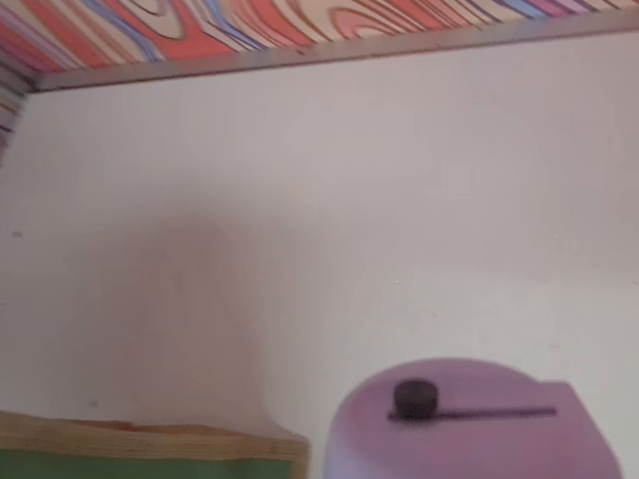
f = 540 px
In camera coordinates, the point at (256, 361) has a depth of 0.446m.
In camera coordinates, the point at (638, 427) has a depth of 0.291m.
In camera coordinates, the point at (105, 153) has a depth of 0.620m.
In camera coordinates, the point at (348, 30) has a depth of 0.515m.
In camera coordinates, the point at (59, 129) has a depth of 0.668m.
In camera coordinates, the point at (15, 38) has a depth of 0.716m.
